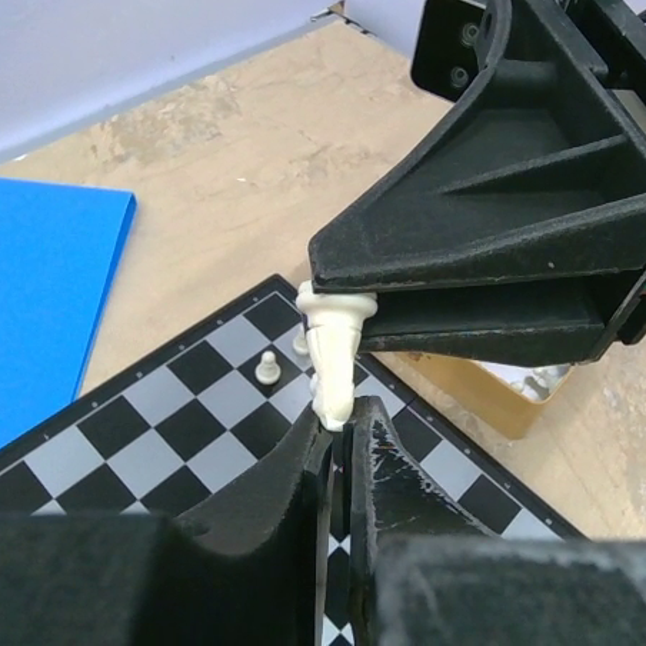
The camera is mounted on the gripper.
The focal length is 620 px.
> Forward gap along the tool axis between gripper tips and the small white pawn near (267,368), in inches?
6.2
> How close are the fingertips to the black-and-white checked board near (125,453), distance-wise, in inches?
10.2
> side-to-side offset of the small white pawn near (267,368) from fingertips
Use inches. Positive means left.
2.6
